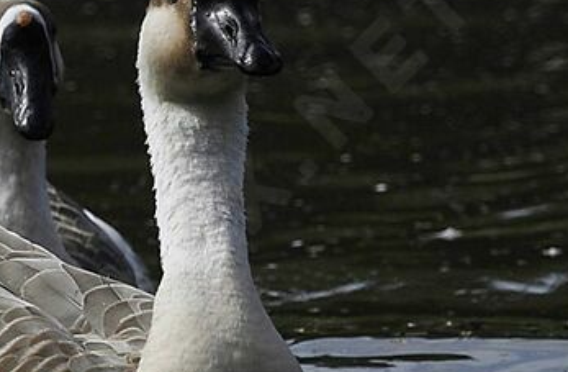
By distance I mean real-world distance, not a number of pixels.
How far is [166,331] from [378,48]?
1795cm

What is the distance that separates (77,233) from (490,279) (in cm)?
202

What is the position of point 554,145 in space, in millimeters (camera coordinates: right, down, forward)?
(1560, -236, 29239)

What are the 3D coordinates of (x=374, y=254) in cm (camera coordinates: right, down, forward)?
(45, 35, 2542)

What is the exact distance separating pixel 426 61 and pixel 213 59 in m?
17.6

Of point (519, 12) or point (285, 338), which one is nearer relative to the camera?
point (285, 338)

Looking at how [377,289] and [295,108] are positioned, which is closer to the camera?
[377,289]

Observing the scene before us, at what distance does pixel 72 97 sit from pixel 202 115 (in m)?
15.5

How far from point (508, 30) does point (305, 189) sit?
699 cm

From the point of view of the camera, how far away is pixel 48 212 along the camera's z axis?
22938 mm

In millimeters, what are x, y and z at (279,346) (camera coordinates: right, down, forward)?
(-16, 529, 16669)

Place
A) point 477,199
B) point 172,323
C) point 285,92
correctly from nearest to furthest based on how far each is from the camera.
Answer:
point 172,323 < point 477,199 < point 285,92

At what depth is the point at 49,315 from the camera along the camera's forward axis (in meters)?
18.6

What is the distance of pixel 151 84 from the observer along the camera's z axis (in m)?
17.0

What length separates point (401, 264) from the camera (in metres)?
25.0

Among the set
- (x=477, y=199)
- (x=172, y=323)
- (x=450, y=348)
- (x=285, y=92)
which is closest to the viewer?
(x=172, y=323)

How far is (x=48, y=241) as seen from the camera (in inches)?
892

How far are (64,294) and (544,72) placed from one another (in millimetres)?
13943

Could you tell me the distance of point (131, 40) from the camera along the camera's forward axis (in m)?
35.0

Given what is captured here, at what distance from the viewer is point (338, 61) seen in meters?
34.0

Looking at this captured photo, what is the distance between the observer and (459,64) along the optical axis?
33475mm

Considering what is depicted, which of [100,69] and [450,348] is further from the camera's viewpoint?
[100,69]

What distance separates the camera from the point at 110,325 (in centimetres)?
1864
